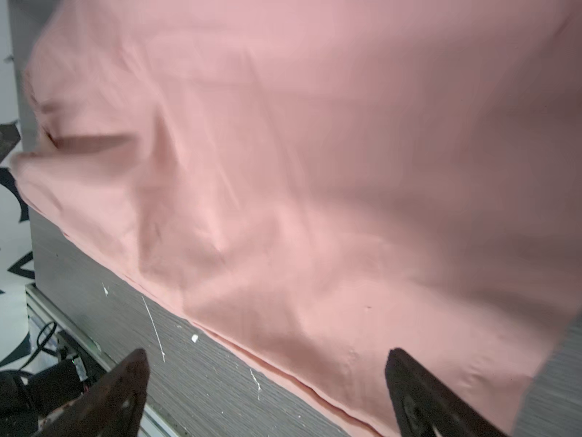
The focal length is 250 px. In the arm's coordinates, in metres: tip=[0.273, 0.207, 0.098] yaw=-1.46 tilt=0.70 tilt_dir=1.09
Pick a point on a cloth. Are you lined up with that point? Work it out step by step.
Cloth: pixel (347, 175)
Where the gripper would land if lowered straight down: (341, 291)
Error right in the image ≈ 0.002 m
Error up in the image ≈ 0.069 m
Image right, in the arm's axes = (cos(yaw), sin(yaw)) = (cos(-1.46), sin(-1.46)) = (0.111, -0.994)
Image up, in the arm's axes = (-sin(yaw), cos(yaw)) = (0.994, 0.111)
Move = error right × image right + error up × image up = 0.002 × (0.111, -0.994) + 0.069 × (0.994, 0.111) = (0.069, 0.006) m
Target = tip + move = (0.273, 0.207) + (0.069, 0.006) = (0.342, 0.213) m
Length of the move = √(0.069² + 0.006²) = 0.069 m
Lined up (within 0.02 m)? 0.069 ≥ 0.02, so no
